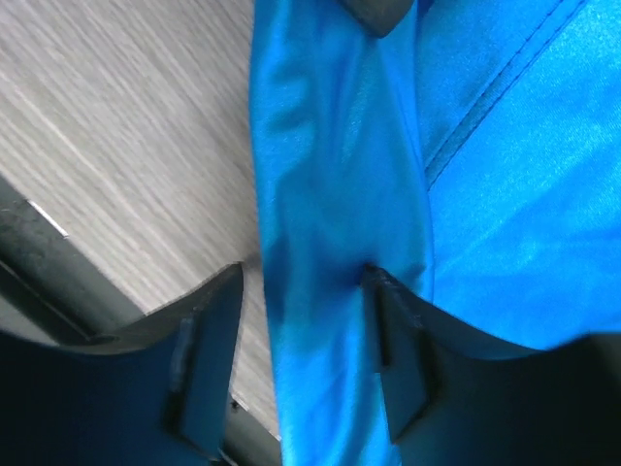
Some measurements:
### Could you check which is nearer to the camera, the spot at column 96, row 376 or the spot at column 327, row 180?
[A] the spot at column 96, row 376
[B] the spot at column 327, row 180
A

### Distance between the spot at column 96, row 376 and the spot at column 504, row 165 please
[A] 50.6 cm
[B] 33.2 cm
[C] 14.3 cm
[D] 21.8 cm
C

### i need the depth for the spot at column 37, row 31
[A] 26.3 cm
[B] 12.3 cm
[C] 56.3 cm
B

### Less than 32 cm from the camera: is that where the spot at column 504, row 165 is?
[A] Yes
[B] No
A

